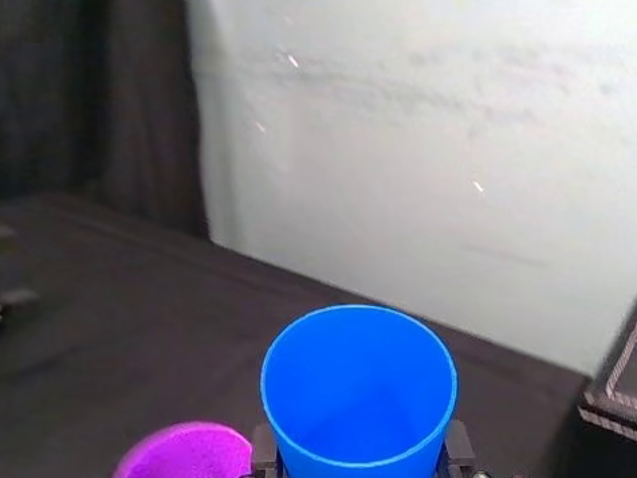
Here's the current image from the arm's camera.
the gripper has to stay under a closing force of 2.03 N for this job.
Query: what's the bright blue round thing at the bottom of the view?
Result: a blue cup
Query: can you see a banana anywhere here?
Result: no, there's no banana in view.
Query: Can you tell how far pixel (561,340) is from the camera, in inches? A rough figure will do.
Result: Somewhere near 28 inches.
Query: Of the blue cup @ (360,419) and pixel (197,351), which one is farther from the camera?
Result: Pixel (197,351) is the more distant one.
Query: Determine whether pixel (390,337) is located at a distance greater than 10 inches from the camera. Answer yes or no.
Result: No.
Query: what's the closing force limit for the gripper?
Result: 2.03 N
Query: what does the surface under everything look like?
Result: it's a dark surface that looks covered in black cloth.
